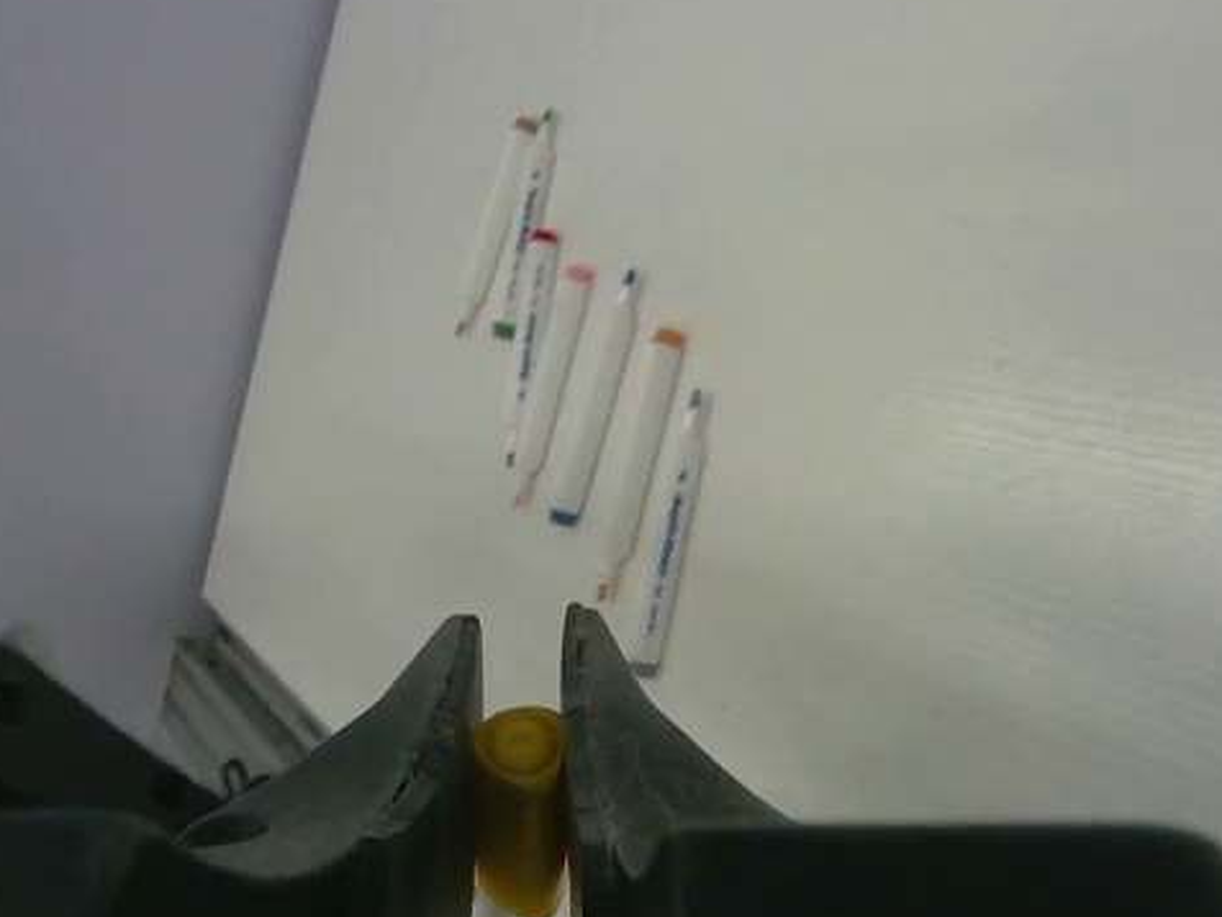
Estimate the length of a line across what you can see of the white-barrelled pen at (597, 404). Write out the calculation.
Actual span ≈ 11.3 cm
Opposite edges: (561, 525), (639, 269)
Span in the image = √((639 − 561)² + (525 − 269)²) = 268 px
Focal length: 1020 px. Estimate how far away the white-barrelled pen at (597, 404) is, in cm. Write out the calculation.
Distance from the camera = focal length × actual span / span in the image = 1020 × 11.3 / 268 = 43.0 cm
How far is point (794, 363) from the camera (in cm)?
35.6
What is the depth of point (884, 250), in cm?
33.4
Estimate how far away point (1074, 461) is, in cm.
27.6
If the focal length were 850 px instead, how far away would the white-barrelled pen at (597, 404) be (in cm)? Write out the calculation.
Distance from the camera = focal length × actual span / span in the image = 850 × 11.3 / 268 = 35.8 cm
